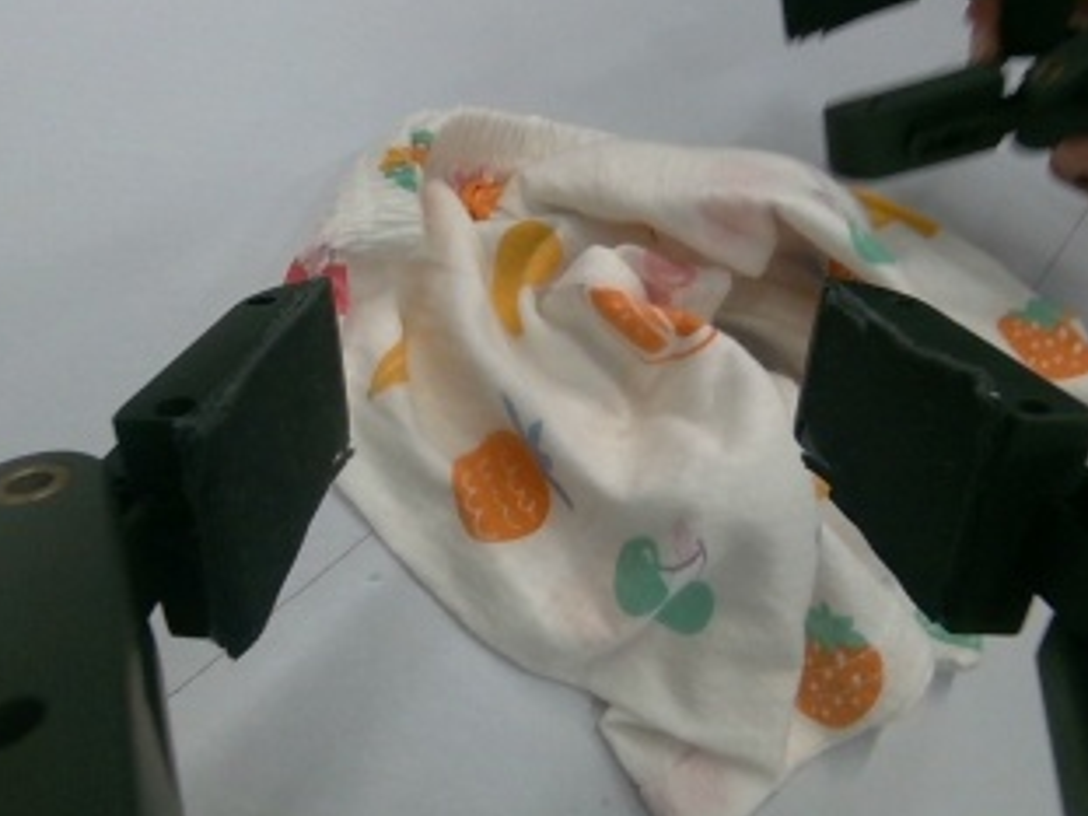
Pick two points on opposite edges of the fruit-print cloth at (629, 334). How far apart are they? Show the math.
Actual size ~ 20.1 cm
Edge pixels: (412, 121), (963, 663)
Size in pixels = sqrt((963 - 412)**2 + (663 - 121)**2) = 773 px
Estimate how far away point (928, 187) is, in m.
0.312
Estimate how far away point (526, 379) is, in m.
0.174
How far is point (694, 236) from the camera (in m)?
0.172
